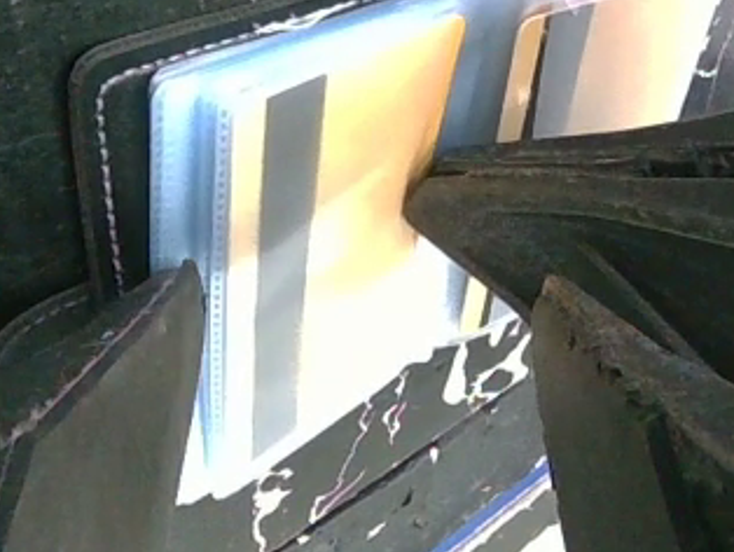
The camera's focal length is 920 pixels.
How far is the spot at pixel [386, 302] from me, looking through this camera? It's 189 mm away.
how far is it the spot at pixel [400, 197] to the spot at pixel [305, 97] Approximately 39 mm.
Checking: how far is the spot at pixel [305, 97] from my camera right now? 138 mm or so.
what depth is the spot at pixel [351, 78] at Roughly 143 mm from the viewpoint.
